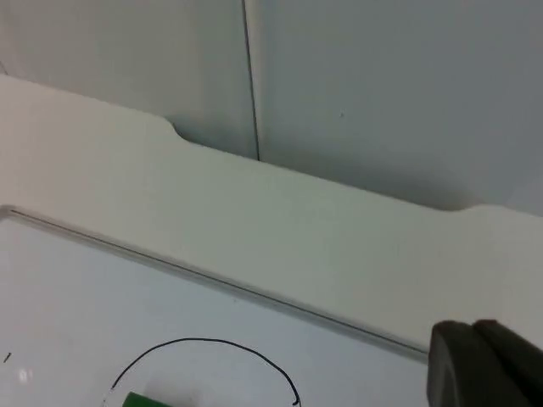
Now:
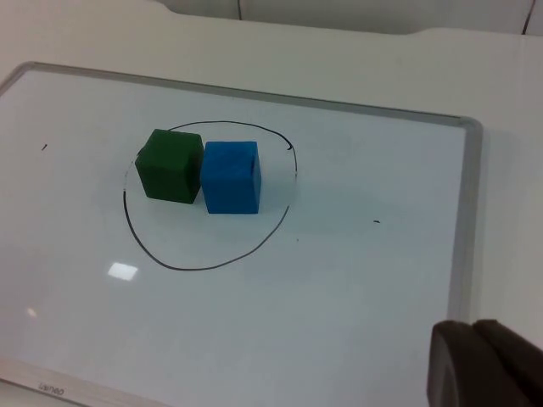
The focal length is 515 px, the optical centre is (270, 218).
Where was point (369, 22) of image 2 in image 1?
[408, 183]
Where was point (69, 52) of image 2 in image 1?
[55, 194]
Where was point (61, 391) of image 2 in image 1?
out of view
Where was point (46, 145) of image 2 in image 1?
[9, 355]
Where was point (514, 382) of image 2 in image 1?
on the gripper
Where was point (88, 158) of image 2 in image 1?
[55, 384]
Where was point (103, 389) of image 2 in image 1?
out of view
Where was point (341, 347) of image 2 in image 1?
out of view
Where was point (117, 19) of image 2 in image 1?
[116, 146]
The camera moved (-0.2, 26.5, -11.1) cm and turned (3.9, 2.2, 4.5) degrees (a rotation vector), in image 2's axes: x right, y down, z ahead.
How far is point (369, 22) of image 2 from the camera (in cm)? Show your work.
Match in image 1: (408, 183)
Lens distortion: small
With the camera's turn undone = (408, 183) rotated by (-3.9, -2.2, -4.5) degrees = (385, 208)
Parallax in y = 208 - 22 = 186 px
Pixels from centre = 208 - 218 = -10 px
Depth = (focal length × move down - pixels from centre × move ahead) / parallax = (515 × 26.5 - (-10) × (-11.1)) / 186 = (13647.5 - 111) / 186 = 13536.5 / 186 = 72.8 cm
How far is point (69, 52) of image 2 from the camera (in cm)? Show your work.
Match in image 1: (55, 194)
Lens distortion: small
With the camera's turn undone = (55, 194) rotated by (-3.9, -2.2, -4.5) degrees = (31, 247)
Parallax in y = 247 - 52 = 195 px
Pixels from centre = 247 - 218 = 29 px
Depth = (focal length × move down - pixels from centre × move ahead) / parallax = (515 × 26.5 - 29 × (-11.1)) / 195 = (13647.5 - (-321.9)) / 195 = 13969.4 / 195 = 71.6 cm
